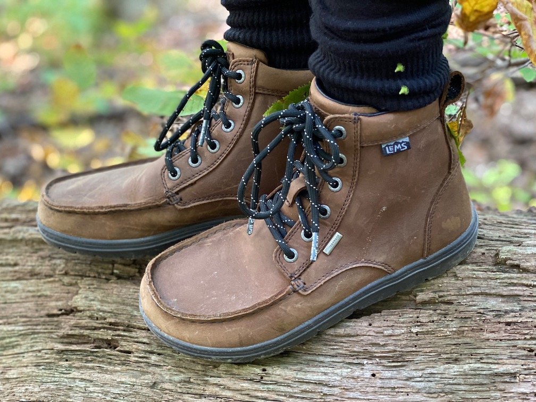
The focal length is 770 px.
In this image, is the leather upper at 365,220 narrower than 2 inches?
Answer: No
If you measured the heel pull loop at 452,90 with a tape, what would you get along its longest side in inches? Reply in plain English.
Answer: Approximately 1.2 inches.
